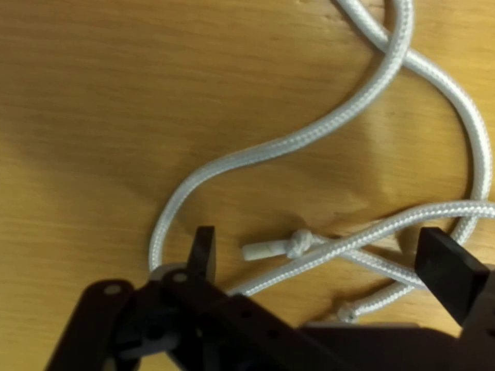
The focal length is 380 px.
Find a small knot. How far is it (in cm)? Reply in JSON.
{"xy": [300, 242], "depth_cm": 16.5}
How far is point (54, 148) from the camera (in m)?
0.161
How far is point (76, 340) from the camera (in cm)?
8.8
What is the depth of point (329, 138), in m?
0.154
